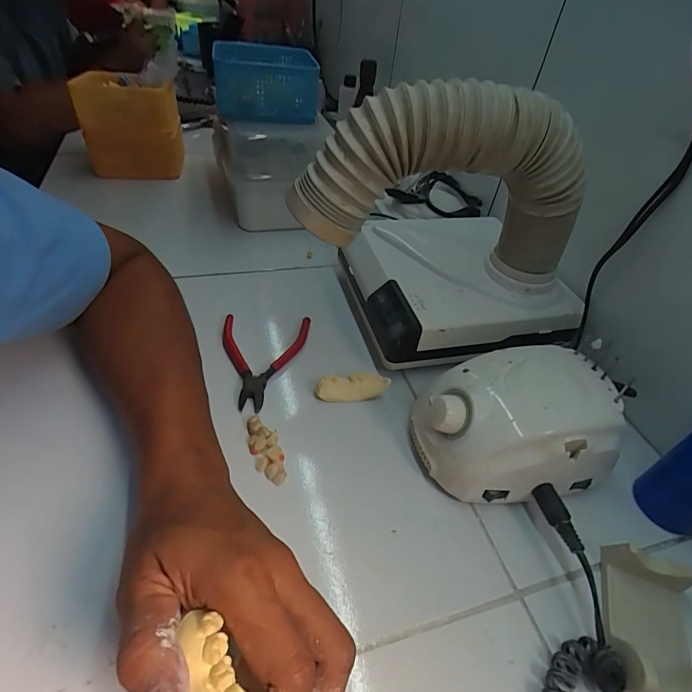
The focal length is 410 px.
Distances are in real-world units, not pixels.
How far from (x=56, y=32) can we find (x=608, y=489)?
948mm

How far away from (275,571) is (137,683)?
0.223 feet

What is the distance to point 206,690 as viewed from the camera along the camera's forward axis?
17.0 cm

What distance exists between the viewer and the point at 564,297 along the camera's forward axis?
41.4 centimetres

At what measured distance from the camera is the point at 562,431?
0.941 ft

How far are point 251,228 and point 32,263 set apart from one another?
0.309 m

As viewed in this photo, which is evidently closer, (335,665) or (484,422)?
(335,665)

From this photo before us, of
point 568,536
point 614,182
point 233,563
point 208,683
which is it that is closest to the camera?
point 208,683

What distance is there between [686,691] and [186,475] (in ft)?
1.015

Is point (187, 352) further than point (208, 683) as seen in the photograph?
Yes

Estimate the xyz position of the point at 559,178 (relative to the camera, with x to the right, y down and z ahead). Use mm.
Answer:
(162, -127, 314)

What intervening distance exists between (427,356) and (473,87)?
8.44 inches

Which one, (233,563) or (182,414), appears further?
(182,414)

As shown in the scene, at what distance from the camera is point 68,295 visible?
0.320 m

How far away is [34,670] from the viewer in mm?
225

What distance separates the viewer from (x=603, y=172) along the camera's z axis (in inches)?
14.83

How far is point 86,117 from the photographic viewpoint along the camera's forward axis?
0.553 metres

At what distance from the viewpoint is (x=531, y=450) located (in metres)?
0.286

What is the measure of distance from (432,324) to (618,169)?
22.0 cm

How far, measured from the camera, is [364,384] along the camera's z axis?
1.240 feet

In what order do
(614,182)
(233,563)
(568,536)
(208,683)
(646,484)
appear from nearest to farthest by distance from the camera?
(208,683) → (233,563) → (568,536) → (646,484) → (614,182)

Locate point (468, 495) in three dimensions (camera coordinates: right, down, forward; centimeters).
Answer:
(9.1, 11.1, 30.7)

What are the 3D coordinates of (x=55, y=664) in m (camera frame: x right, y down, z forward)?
(-0.159, 0.175, 0.227)
